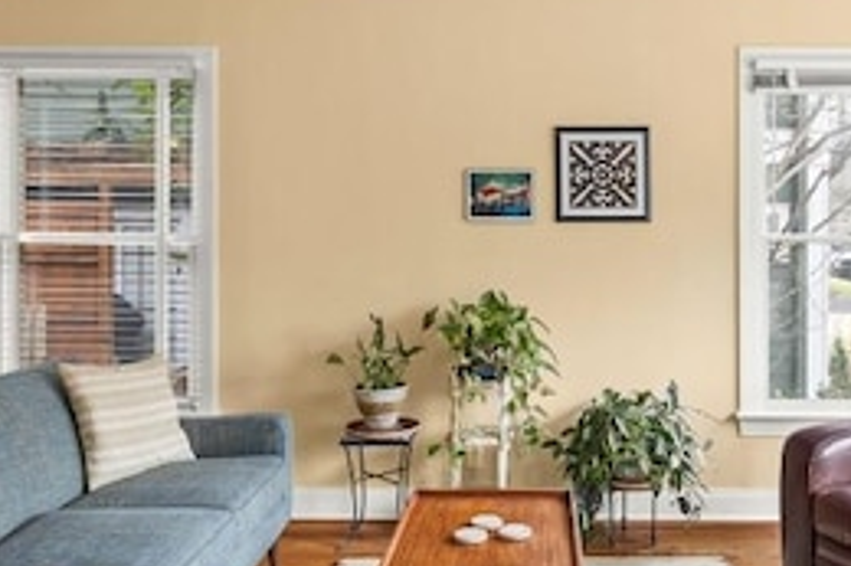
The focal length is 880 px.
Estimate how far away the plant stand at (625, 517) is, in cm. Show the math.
Edge pixels: (640, 478), (640, 547)
Physical size ≈ 31.0 cm
Apparent size = 547 - 478 = 69 px
Distance = focal length * physical size / apparent size = 880 * 31.0 / 69 = 395.4 cm
